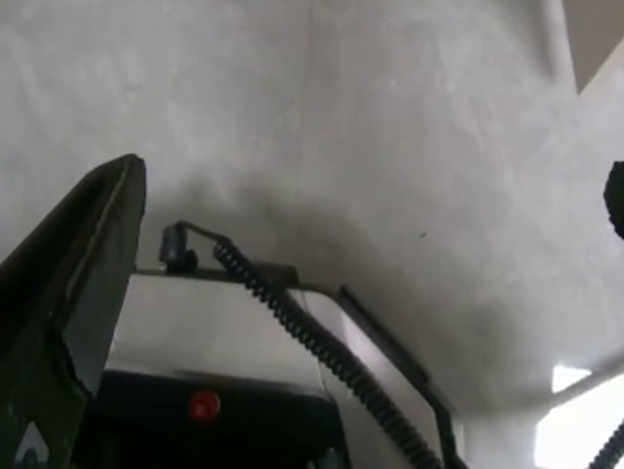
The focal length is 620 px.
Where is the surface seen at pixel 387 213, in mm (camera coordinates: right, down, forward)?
(99, -29, 799)

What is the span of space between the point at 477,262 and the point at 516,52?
272 mm

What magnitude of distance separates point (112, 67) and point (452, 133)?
499 millimetres

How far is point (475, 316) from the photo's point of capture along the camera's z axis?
0.773m

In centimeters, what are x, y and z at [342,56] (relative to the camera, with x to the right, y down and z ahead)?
(4.1, -24.1, 81.5)

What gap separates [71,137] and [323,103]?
1.252 ft

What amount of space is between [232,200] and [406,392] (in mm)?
408

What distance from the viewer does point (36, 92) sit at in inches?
36.46

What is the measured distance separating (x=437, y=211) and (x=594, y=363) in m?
0.262

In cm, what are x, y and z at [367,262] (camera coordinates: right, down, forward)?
(7.2, 3.5, 80.6)

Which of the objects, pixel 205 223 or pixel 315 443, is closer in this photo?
pixel 315 443

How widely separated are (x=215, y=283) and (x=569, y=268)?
432 millimetres

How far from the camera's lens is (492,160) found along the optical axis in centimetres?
76.9

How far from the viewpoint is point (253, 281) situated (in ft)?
1.876

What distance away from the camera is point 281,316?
0.555 metres

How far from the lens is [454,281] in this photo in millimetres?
779

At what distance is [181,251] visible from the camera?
2.133ft

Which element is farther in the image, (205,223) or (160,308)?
(205,223)

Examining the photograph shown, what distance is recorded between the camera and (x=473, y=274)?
2.537 feet

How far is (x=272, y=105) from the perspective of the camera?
2.751 feet
